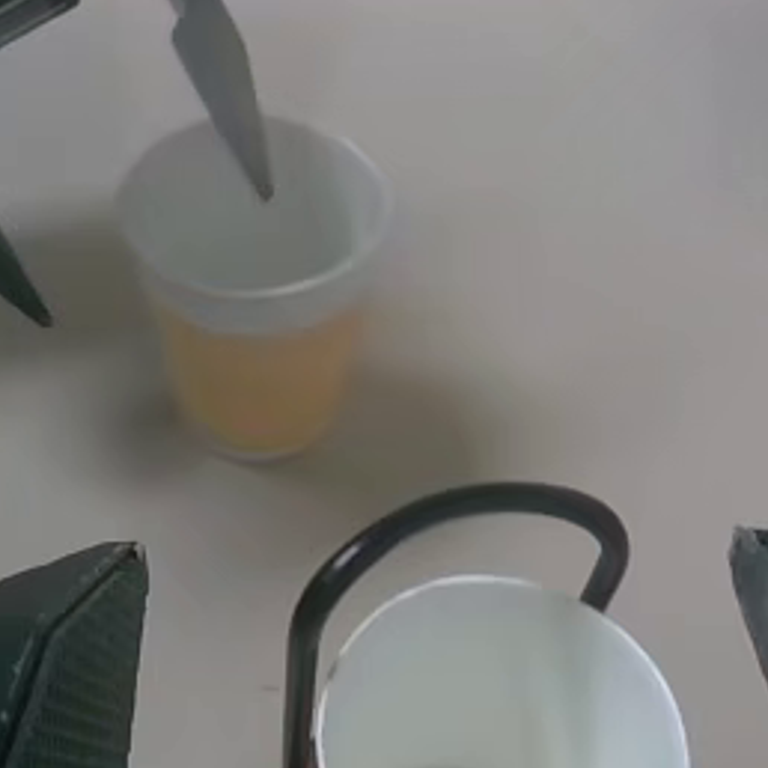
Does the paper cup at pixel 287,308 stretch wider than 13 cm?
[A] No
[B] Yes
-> [A] No
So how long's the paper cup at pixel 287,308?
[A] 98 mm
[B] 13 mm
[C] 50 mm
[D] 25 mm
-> [A] 98 mm
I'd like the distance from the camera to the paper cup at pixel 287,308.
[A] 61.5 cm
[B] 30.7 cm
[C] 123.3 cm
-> [B] 30.7 cm
